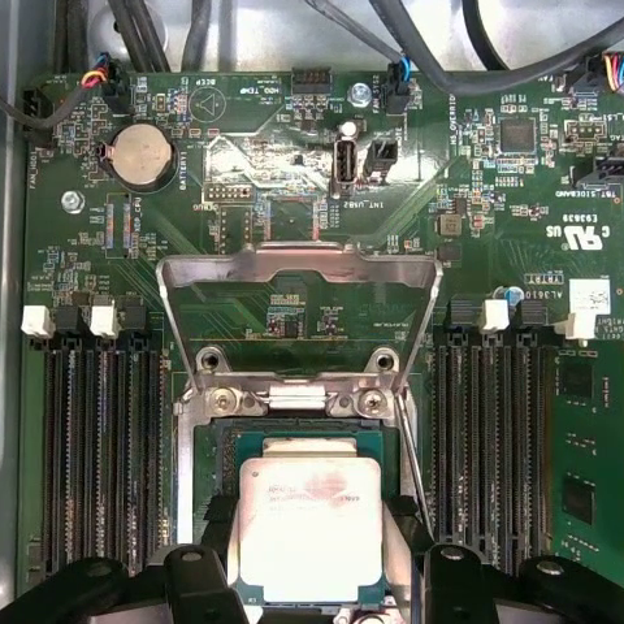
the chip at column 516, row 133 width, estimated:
11 millimeters
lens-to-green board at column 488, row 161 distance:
168 millimeters
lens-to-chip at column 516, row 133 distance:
168 millimeters
